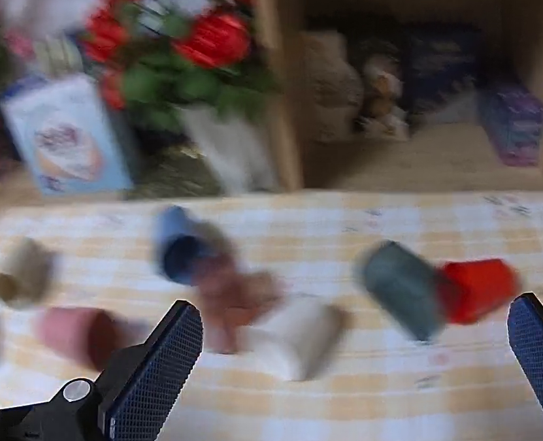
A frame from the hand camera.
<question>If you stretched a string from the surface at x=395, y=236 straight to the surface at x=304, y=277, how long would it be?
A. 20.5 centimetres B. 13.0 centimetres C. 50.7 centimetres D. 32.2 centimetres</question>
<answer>B</answer>
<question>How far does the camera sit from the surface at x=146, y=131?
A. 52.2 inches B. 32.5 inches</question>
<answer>B</answer>
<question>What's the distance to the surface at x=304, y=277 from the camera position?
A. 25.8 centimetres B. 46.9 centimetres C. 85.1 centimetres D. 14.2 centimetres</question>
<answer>B</answer>
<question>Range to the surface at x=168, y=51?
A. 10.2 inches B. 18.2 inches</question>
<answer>B</answer>
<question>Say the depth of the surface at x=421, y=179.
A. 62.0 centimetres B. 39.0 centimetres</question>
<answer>A</answer>
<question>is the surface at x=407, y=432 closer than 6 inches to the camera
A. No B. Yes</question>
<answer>A</answer>
